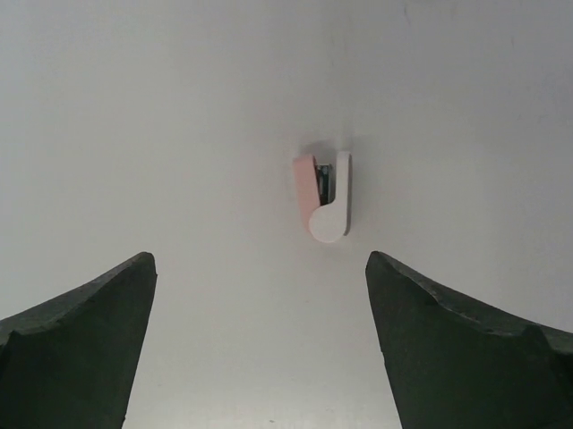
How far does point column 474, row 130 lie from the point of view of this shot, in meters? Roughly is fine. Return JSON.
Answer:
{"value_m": 0.27}
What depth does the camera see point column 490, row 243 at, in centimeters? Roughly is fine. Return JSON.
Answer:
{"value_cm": 27}
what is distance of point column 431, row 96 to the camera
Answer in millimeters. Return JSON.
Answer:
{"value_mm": 282}
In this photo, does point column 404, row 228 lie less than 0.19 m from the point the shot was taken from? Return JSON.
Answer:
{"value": false}
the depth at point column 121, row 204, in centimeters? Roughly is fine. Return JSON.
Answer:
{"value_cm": 33}
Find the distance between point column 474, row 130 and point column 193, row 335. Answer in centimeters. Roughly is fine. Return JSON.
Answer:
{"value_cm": 26}
